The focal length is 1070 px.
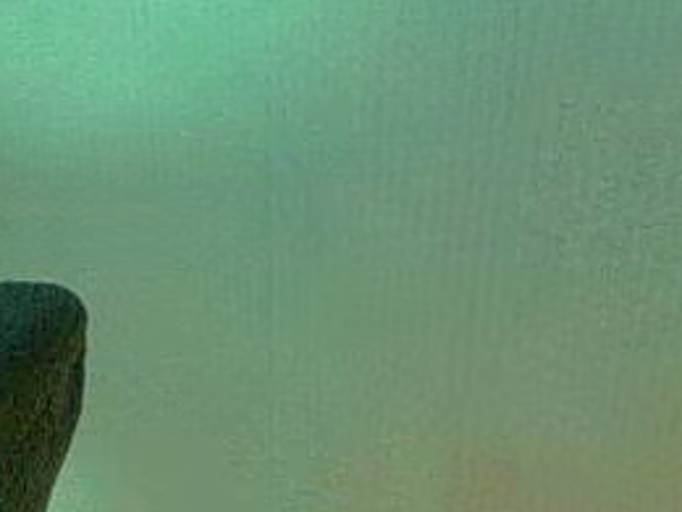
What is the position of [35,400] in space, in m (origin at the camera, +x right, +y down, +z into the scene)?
(-0.024, 0.012, 0.086)

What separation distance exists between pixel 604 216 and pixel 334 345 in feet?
0.226

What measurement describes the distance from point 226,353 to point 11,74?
0.080m

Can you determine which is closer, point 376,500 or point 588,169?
point 588,169

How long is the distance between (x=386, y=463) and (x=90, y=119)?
10.2 cm

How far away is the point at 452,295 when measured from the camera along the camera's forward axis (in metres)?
0.217

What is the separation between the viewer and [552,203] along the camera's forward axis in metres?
0.199

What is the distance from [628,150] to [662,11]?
1.01 inches

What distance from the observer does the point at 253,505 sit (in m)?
0.269

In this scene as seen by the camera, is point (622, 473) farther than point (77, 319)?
Yes

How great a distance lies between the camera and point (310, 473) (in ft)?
0.838

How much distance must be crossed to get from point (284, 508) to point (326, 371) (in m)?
0.045

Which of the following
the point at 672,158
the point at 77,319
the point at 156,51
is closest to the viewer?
the point at 77,319

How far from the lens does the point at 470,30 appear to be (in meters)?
0.191

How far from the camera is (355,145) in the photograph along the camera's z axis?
21.1cm

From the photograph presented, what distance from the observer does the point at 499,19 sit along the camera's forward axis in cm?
18.7

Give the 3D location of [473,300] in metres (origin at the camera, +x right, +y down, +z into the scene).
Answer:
(0.027, 0.009, 0.215)

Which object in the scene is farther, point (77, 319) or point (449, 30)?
point (449, 30)

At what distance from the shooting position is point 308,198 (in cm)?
22.1

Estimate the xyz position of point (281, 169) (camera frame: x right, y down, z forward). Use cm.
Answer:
(-1.2, -1.8, 22.0)

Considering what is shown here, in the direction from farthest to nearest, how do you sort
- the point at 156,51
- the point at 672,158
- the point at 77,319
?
the point at 156,51
the point at 672,158
the point at 77,319

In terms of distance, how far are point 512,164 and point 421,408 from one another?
0.063 metres

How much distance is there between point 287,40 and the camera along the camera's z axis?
8.13 inches
